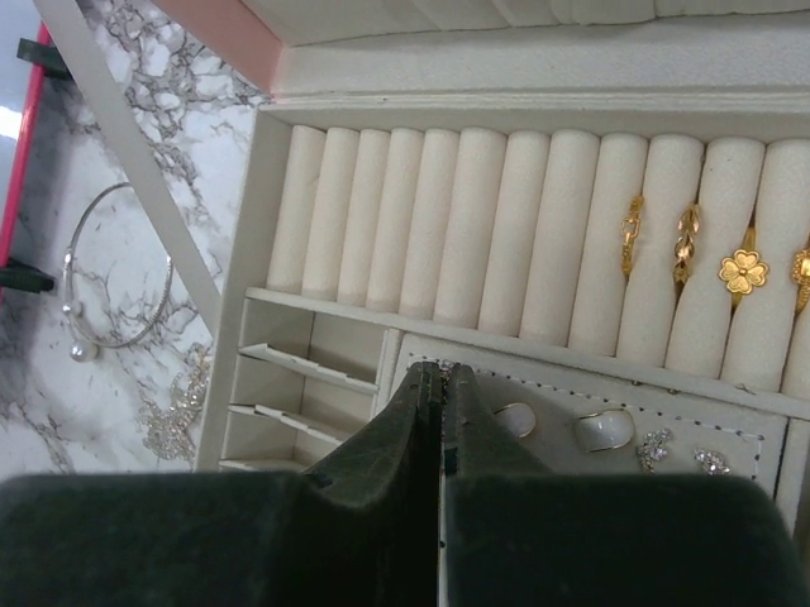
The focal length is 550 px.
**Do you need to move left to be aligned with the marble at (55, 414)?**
yes

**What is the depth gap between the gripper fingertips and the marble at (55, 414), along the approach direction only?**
10.5 centimetres

